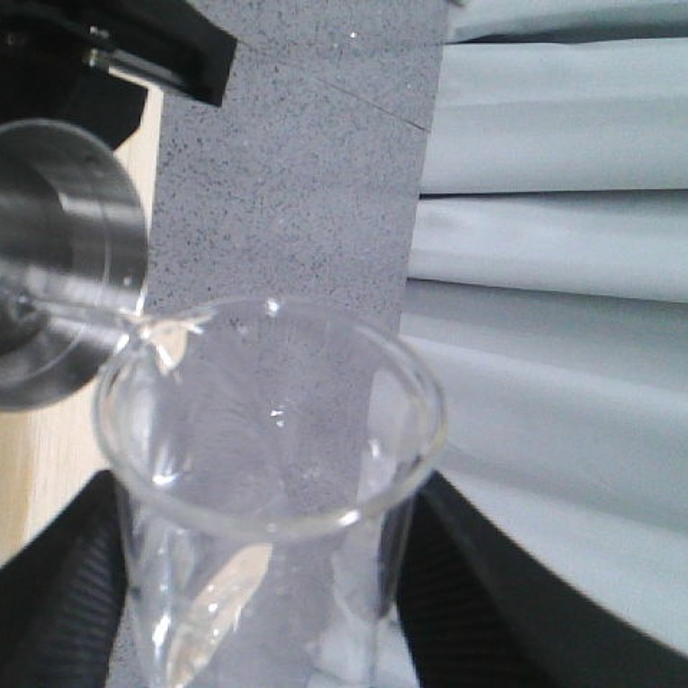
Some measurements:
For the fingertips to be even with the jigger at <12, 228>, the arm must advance 3.3 centimetres.
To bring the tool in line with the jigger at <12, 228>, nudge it left.
